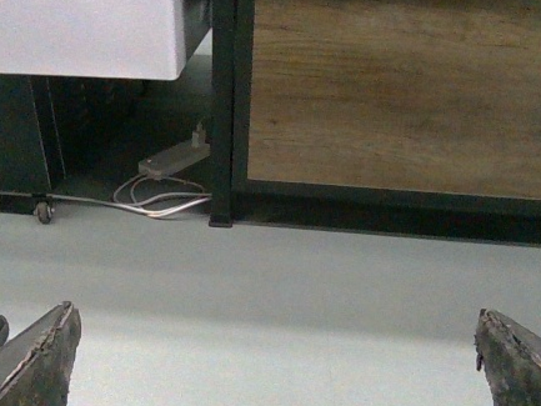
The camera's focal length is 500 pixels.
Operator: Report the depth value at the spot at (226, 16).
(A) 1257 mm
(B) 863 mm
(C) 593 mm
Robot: B
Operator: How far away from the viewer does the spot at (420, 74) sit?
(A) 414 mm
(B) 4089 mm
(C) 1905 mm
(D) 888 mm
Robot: D
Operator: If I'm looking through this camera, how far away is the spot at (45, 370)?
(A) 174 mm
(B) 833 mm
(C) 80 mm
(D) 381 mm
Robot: C
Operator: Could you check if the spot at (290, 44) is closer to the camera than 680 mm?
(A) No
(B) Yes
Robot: A
